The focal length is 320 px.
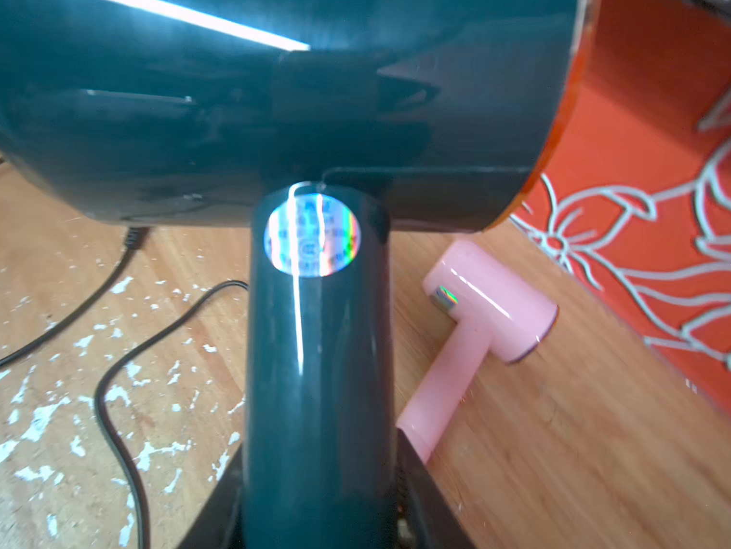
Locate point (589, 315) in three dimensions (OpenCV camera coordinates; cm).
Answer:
(28.0, 4.8, 45.6)

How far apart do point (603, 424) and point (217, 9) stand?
0.46 metres

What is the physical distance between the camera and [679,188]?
404 mm

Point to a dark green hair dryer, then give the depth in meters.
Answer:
[263,105], 0.054 meters

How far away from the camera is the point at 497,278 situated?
1.109 ft

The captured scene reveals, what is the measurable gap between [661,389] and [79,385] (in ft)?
1.96

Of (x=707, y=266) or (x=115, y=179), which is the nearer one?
(x=115, y=179)

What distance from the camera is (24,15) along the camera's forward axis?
0.04 meters

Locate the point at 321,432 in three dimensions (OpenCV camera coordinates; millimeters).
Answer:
(-8, 25, 55)

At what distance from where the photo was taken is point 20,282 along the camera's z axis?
0.814 ft

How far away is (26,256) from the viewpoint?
26.0 centimetres

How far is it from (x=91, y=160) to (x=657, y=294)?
58.2cm

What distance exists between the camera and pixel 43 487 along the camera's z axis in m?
0.20

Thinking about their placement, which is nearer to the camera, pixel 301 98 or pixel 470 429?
pixel 301 98

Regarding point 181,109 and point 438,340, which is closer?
point 181,109

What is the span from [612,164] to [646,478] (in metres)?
0.32

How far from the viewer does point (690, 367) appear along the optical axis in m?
0.47

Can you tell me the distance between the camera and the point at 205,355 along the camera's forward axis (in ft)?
0.90
